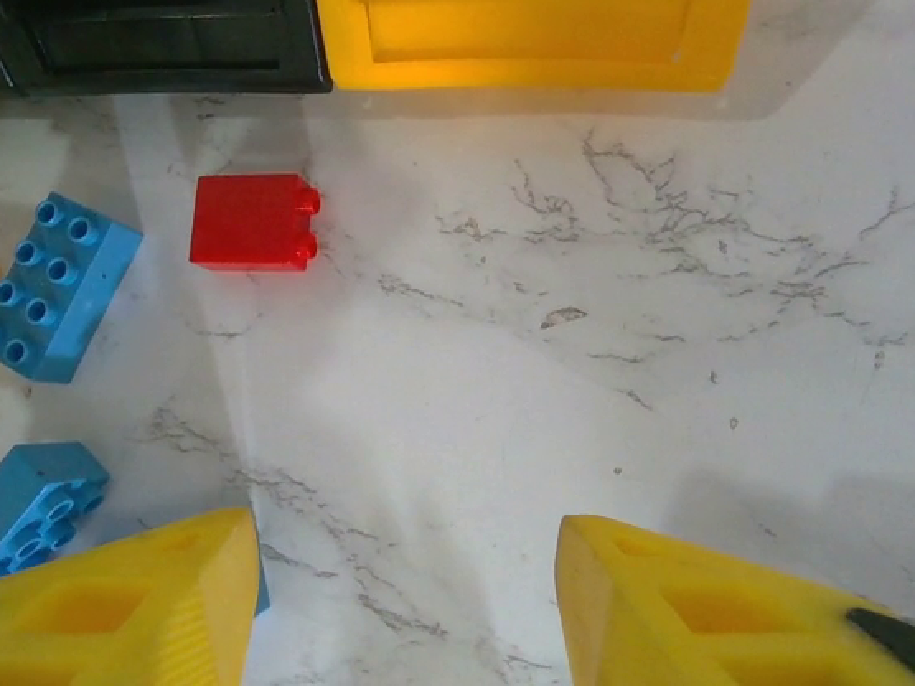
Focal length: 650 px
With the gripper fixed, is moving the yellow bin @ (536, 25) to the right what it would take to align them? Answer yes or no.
no
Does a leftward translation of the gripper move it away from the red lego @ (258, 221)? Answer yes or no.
no
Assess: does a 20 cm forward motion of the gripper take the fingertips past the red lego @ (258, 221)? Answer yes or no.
yes
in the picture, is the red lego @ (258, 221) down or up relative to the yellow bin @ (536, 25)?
down
